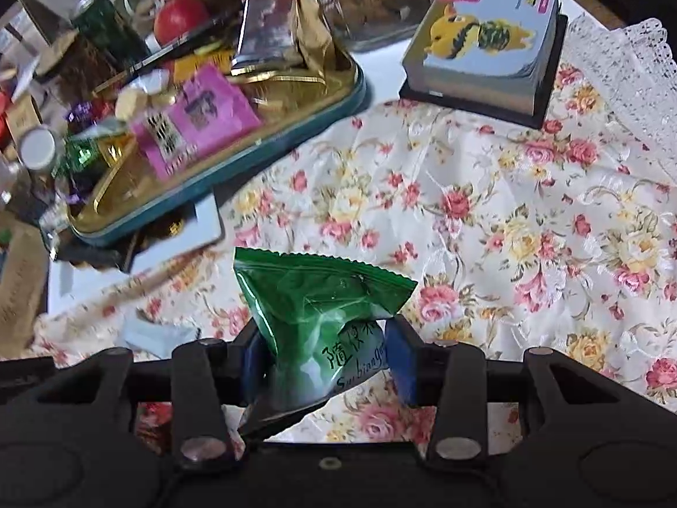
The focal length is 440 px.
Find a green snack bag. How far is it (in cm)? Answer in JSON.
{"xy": [314, 308], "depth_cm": 12.5}
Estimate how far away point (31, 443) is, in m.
0.047
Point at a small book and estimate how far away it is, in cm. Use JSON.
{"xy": [485, 48], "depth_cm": 31.5}
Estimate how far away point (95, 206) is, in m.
0.341
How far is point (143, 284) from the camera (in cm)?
35.4
